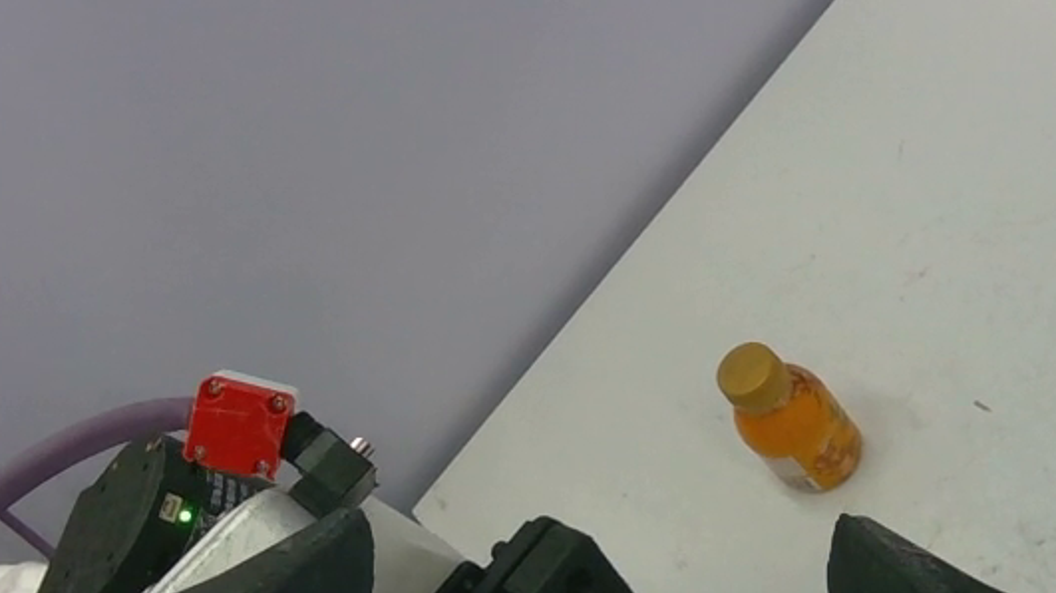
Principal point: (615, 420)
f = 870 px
(1) position of the small orange bottle wrt camera, x right, y down, z forward, units cm?
Solution: (11.2, 0.4, 54.3)
